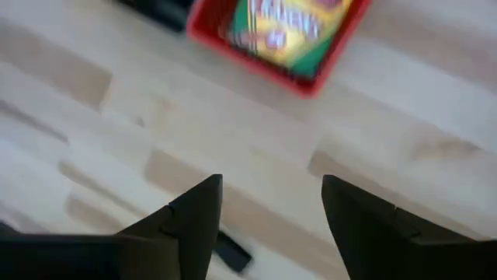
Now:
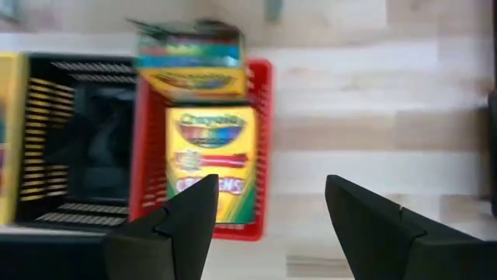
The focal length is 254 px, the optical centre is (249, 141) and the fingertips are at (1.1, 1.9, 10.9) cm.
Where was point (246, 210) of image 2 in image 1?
[310, 59]
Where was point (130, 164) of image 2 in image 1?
out of view
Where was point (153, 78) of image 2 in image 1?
out of view
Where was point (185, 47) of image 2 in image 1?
out of view
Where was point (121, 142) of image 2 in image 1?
out of view
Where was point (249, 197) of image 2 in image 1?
[320, 47]
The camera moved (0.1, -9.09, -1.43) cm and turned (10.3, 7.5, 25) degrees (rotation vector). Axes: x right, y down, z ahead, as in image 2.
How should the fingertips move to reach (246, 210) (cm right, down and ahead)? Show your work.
In image 1: (310, 59)
Lens distortion: small
Without the rotation = (310, 59) rotated by (-10.3, -7.5, -25) degrees = (246, 97)
Shift in y = 97 - 210 = -113 px
Pixels from centre = 97 - 141 = -44 px
Depth = (focal length · move down - pixels from centre · move ahead) / shift = (254 · (-9.09) - (-44) · (-1.43)) / (-113) = (-2308.86 - 62.92) / (-113) = -2371.78 / (-113) = 21.0 cm
Right of the camera = (x - centre x) · depth / focal length = (246 - 249) · 21.0 / 254 = -0.2 cm
Down from the camera = (y - centre y) · depth / focal length = (210 - 141) · 21.0 / 254 = 5.7 cm
From the fingertips = (right, down, depth) - fingertips = (-0.2, 5.7, 21.0) - (1.1, 1.9, 10.9) = (-1.3, 3.8, 10.1) cm
Between the fingers? no
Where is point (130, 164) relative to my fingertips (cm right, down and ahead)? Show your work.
In image 1: out of view, so can't triangulate
Estimated depth ≈ 25.4 cm
Right of the camera = (x - centre x) · depth / focal length = (130 - 249) · 25.4 / 254 = -11.9 cm
Down from the camera = (y - centre y) · depth / focal length = (164 - 141) · 25.4 / 254 = 2.3 cm
From the fingertips = (right, down, depth) - fingertips = (-11.9, 2.3, 25.4) - (1.1, 1.9, 10.9) = (-13.0, 0.4, 14.5) cm
Between the fingers? no
